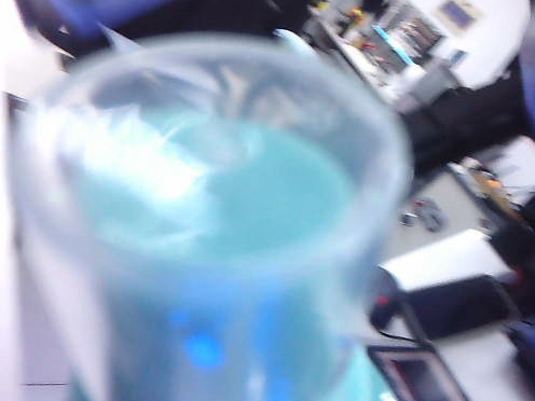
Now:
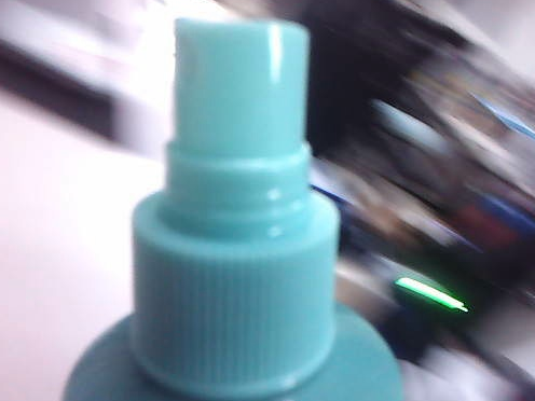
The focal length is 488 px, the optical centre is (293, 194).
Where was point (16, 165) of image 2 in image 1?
out of view
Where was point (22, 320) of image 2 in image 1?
out of view
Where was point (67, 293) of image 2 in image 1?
out of view
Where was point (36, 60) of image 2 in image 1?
out of view
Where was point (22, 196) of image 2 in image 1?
out of view
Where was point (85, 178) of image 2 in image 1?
out of view
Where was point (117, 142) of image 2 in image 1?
out of view
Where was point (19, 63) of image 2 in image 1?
out of view
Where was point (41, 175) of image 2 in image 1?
out of view
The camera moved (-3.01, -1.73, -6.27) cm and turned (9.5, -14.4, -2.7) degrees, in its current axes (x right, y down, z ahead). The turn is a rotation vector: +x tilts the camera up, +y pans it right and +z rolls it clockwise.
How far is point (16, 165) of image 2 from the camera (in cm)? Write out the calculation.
In image 1: out of view, so can't triangulate
Depth by eye ≈ 34.6 cm
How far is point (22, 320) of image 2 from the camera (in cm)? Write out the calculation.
In image 1: out of view, so can't triangulate
Depth by eye ≈ 26.6 cm
